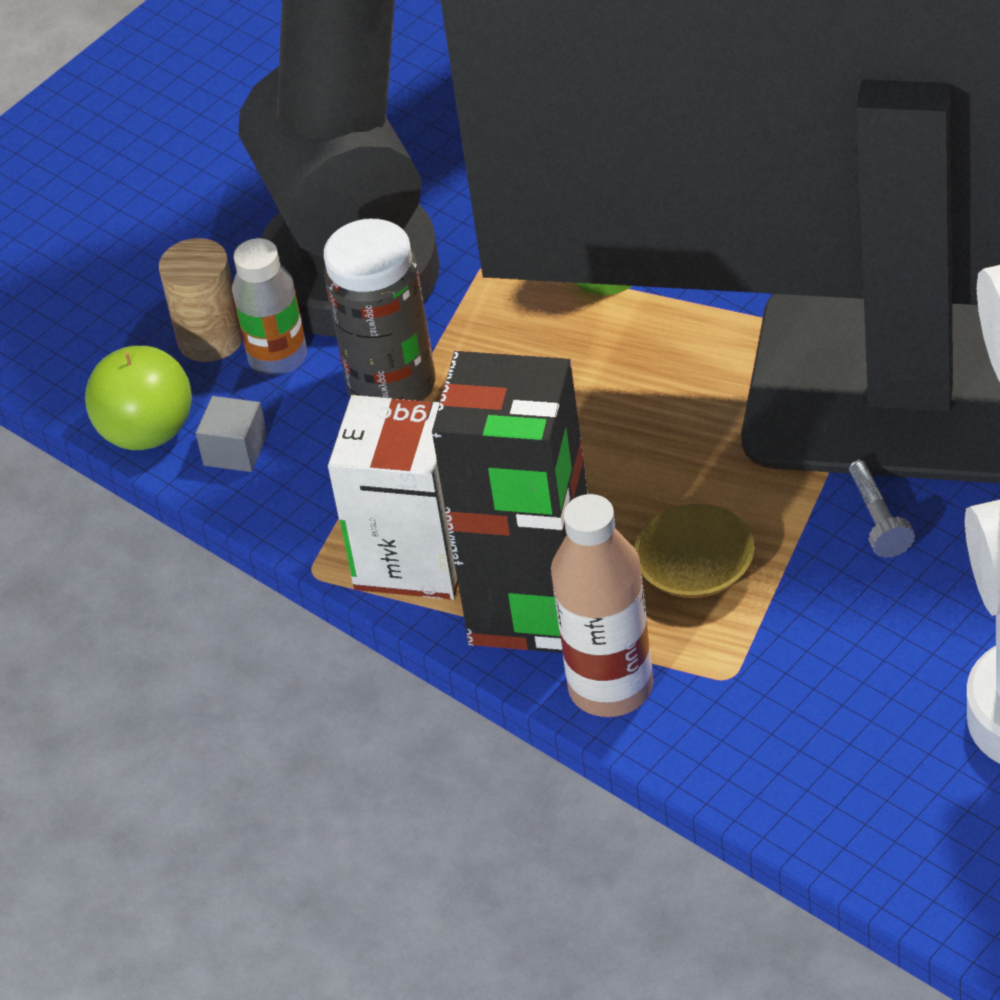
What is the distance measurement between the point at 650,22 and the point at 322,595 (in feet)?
1.444

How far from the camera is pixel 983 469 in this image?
2295 mm

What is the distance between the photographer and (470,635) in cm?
224.5

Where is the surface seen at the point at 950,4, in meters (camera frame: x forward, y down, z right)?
(2.103, -0.300, 0.273)

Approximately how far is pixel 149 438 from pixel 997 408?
57.5cm

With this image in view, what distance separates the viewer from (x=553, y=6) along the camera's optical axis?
7.096ft

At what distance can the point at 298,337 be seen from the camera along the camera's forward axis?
2425 mm

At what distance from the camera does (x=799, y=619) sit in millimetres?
2239

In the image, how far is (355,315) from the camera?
232.5cm

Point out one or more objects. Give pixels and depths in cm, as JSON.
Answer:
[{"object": "bottle", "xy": [267, 310], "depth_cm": 239.0}, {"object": "box", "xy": [392, 499], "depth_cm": 221.6}]

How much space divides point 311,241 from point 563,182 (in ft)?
0.672

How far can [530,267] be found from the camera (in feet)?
7.679

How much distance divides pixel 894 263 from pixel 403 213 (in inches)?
14.26

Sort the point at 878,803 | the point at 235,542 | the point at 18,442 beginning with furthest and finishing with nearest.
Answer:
the point at 18,442
the point at 235,542
the point at 878,803

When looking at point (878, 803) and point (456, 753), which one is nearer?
point (878, 803)

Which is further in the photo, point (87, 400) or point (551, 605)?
point (87, 400)

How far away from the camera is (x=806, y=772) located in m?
2.157

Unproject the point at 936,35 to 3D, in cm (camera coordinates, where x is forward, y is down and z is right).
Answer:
(212.4, -28.4, 26.7)
